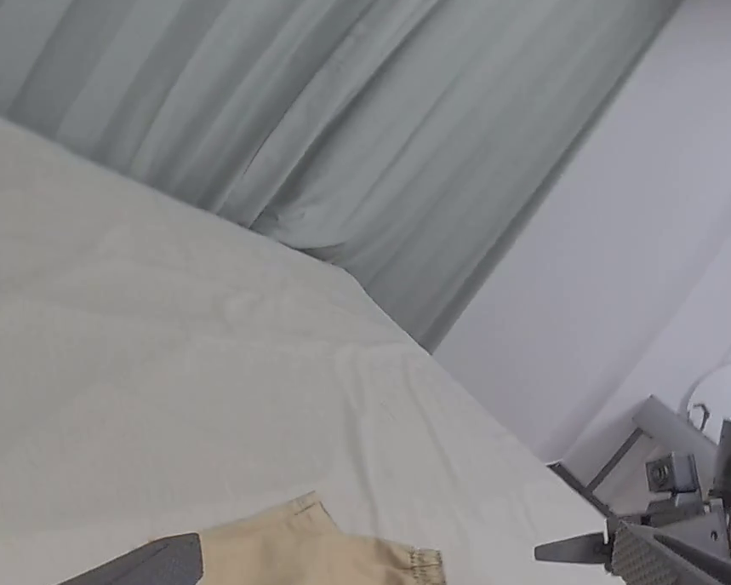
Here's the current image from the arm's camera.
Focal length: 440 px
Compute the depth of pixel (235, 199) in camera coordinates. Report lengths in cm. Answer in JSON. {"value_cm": 130.0}
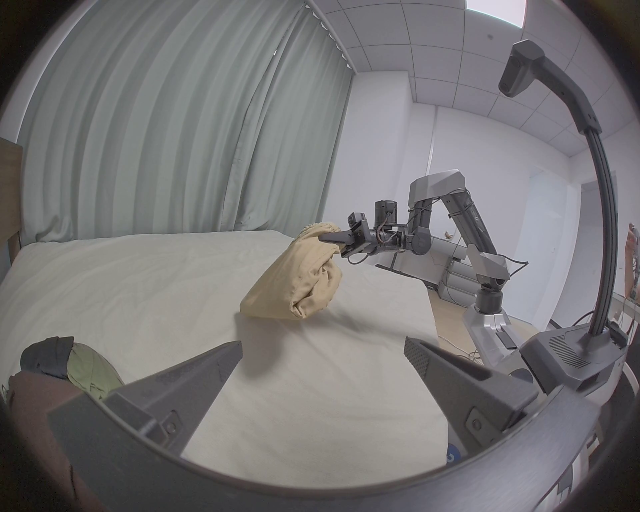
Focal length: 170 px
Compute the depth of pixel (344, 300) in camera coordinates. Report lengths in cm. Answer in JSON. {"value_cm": 61.4}
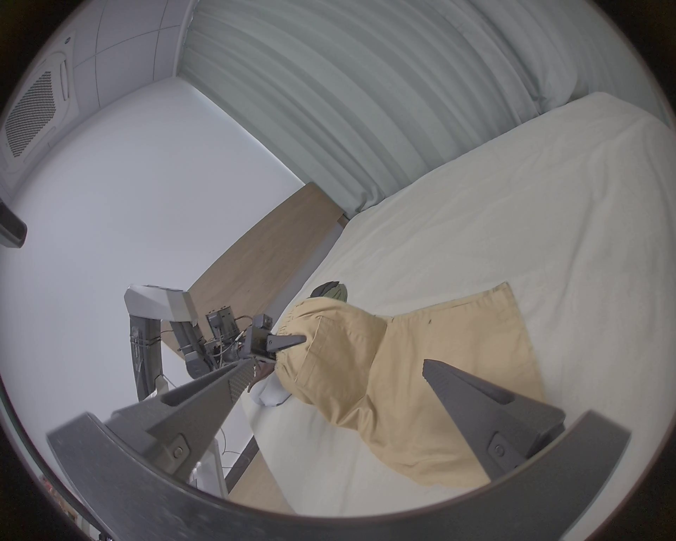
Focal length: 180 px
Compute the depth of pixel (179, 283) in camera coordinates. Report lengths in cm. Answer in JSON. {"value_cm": 81.7}
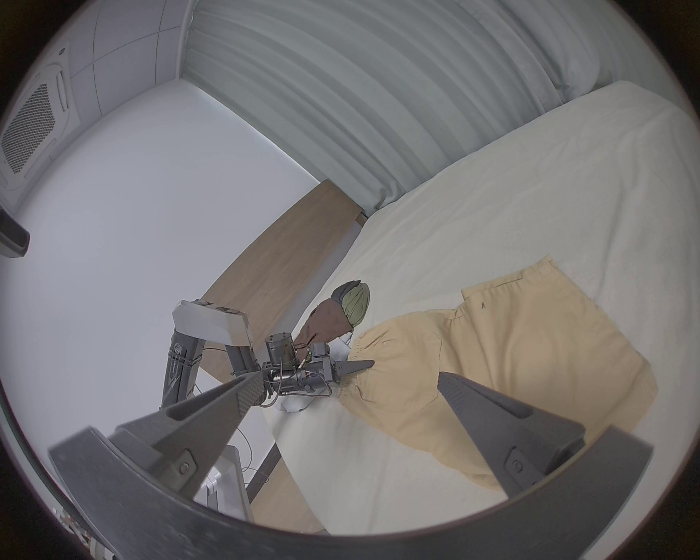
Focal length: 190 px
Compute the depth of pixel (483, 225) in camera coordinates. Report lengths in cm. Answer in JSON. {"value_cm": 40.0}
